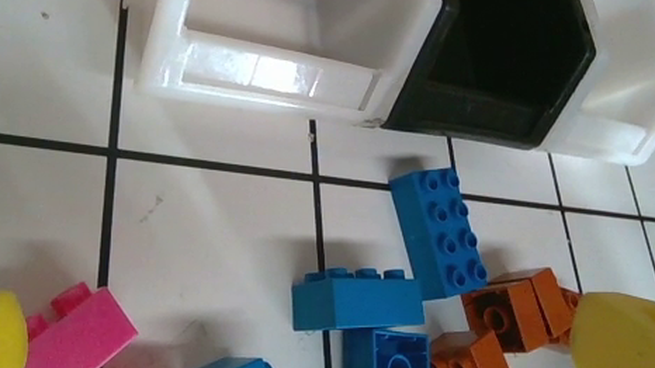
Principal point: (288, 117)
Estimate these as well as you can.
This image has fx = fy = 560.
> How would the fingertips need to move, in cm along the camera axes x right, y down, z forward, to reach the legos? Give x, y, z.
(2.7, 4.0, 13.2)
